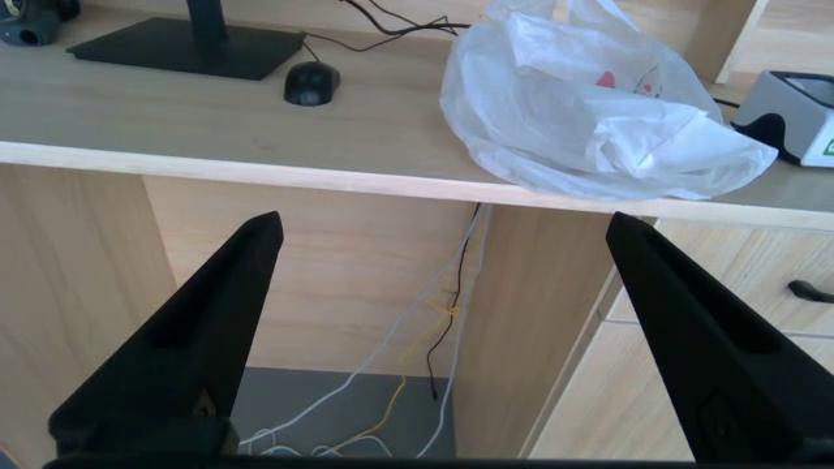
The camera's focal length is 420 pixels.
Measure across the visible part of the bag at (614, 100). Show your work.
Real size ≈ 23.1 cm
Edge pixels: (441, 100), (712, 100)
Size in the image = 712 − 441 = 271 px
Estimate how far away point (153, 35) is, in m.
0.547
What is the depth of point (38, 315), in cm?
66.0
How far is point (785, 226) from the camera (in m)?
0.350
